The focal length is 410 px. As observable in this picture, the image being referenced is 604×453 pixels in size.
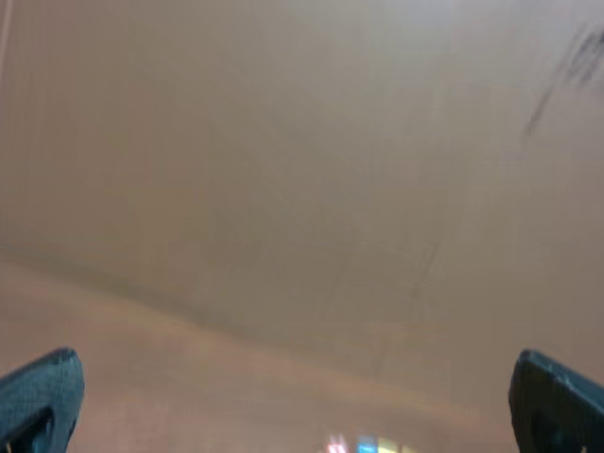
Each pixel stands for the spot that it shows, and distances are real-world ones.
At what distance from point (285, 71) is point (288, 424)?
544 millimetres

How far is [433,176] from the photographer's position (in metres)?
0.69

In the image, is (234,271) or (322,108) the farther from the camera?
(234,271)

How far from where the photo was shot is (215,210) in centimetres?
69.0

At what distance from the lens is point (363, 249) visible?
71.7cm

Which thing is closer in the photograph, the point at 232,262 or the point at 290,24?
the point at 290,24

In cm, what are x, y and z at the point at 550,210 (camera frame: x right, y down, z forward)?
(42.9, -2.7, 71.3)

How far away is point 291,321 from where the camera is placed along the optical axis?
75.0 cm

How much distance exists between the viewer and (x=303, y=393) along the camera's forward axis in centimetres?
70.9

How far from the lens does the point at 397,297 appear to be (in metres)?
0.74

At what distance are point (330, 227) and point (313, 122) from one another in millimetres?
176

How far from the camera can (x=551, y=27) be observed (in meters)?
0.63

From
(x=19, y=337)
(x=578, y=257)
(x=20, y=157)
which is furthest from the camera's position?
(x=578, y=257)

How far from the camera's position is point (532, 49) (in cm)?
63.6

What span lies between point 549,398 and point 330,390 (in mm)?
721

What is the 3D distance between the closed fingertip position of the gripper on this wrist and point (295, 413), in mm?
617

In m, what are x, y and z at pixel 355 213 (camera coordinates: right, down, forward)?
(0.090, -0.022, 0.698)

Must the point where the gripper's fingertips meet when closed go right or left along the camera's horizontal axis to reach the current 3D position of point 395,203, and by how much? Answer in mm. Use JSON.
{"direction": "right", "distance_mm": 161}

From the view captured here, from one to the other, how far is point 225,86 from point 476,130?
407mm

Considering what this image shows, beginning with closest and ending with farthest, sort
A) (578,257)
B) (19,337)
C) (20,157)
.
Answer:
(19,337) → (20,157) → (578,257)

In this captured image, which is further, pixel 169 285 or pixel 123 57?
pixel 169 285

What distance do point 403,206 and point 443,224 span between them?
0.08m

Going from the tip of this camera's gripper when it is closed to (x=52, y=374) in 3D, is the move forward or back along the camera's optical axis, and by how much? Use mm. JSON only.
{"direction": "back", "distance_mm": 18}

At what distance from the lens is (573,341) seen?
790 millimetres

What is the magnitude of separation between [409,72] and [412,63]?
1.3cm

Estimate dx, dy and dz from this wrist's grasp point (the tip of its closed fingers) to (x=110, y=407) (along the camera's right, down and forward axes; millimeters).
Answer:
(-252, 207, 438)

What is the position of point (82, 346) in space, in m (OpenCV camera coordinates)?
(-0.341, 0.186, 0.620)
